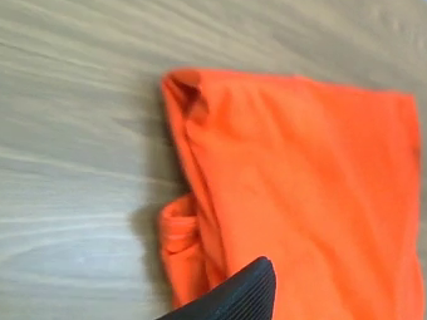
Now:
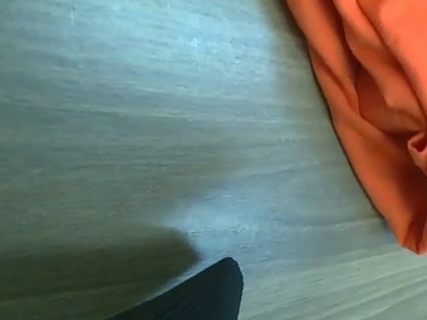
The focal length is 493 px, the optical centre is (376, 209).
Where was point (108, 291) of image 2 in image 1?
out of view
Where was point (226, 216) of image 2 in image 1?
out of view
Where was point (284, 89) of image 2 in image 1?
out of view
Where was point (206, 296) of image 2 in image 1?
on the gripper
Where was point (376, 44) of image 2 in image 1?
out of view
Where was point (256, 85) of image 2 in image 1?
out of view
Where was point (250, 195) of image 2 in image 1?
out of view
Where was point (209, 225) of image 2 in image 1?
out of view
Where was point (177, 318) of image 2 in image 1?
on the gripper
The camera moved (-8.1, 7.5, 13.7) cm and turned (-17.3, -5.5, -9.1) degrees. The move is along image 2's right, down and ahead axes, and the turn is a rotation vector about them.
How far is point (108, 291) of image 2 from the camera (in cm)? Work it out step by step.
Same point in image 1: out of view, so can't triangulate
Depth ≈ 13.7 cm
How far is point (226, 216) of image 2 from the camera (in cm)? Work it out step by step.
Same point in image 1: out of view, so can't triangulate
Depth ≈ 16.1 cm
